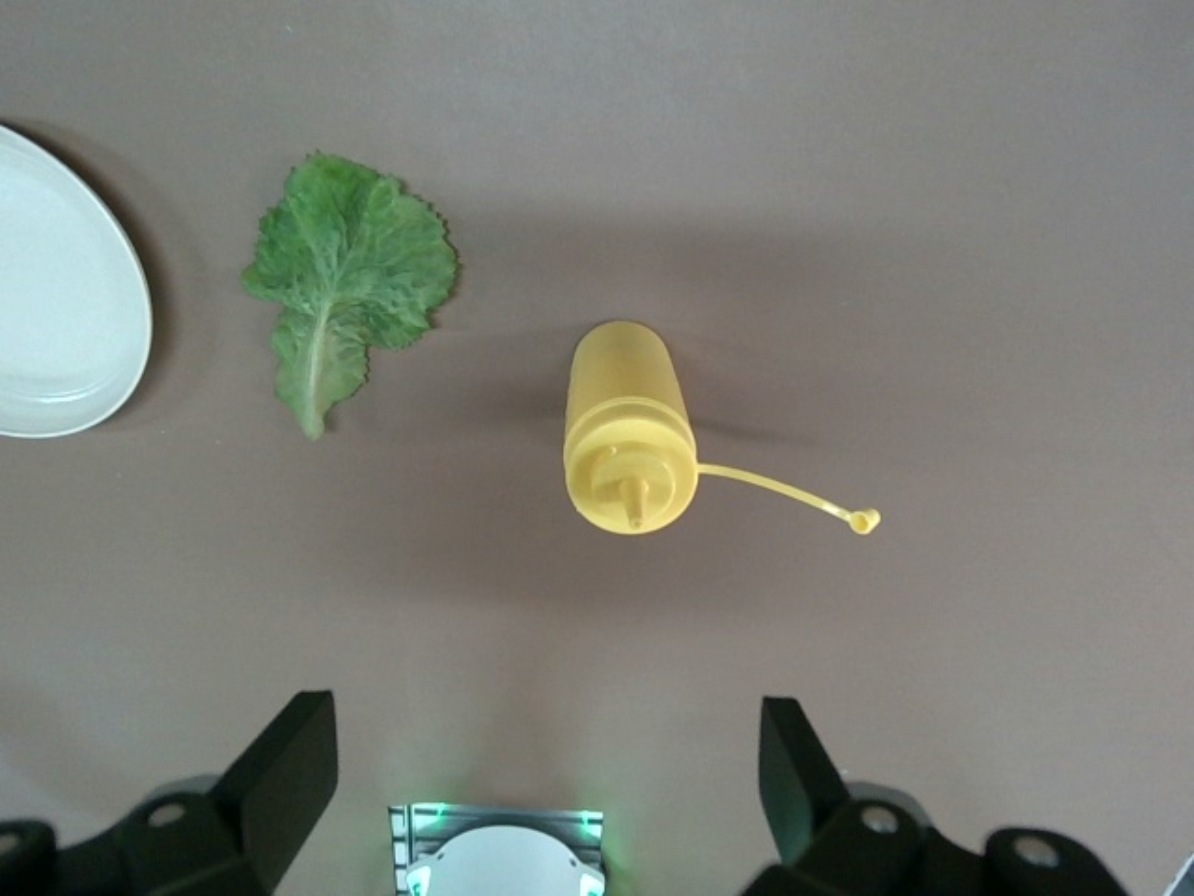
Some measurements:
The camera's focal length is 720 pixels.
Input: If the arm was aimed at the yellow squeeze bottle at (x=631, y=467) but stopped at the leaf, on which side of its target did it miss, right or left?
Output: left
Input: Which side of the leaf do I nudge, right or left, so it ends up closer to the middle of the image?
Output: left
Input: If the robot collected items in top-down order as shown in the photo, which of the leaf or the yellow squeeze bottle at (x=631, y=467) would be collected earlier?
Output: the leaf
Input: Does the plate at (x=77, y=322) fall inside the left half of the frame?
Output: yes
